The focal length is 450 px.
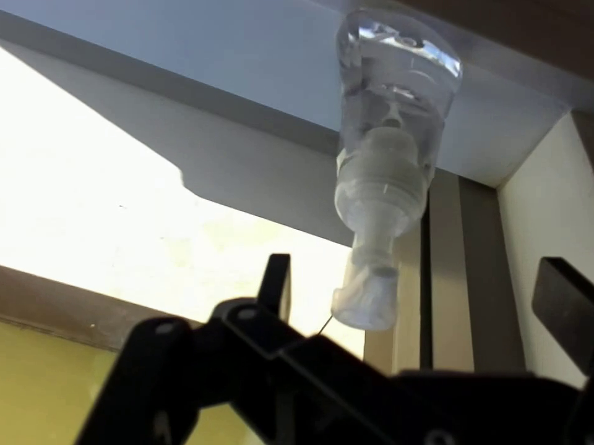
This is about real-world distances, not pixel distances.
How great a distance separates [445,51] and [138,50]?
8.12 inches

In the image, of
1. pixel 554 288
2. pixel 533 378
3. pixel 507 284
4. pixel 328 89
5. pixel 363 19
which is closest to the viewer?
pixel 533 378

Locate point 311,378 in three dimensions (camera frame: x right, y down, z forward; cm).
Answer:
(0.3, 2.9, 8.5)

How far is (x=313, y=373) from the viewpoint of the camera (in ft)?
0.284

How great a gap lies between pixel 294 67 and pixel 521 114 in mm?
156

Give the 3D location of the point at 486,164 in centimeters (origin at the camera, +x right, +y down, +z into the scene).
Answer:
(14.2, -4.4, 33.4)

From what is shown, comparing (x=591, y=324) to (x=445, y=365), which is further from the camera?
(x=445, y=365)

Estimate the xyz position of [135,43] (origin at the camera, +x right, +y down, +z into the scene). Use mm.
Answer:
(-109, -122, 318)

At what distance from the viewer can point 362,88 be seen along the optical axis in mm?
237

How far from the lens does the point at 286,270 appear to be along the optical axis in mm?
143

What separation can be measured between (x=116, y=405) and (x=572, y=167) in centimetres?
27.7

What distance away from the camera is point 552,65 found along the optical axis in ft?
0.878

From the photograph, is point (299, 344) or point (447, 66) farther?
point (447, 66)

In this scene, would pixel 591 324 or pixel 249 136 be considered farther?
pixel 249 136

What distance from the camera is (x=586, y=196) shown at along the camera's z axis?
246 millimetres

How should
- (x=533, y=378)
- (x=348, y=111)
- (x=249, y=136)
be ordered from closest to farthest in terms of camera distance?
(x=533, y=378) → (x=348, y=111) → (x=249, y=136)

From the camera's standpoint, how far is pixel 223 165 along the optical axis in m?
0.592

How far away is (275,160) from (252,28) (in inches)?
11.03

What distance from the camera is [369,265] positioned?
168 mm

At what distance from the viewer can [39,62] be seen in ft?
1.715

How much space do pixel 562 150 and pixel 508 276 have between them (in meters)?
0.089

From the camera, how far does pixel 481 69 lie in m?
0.279

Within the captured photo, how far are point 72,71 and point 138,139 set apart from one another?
10.2cm
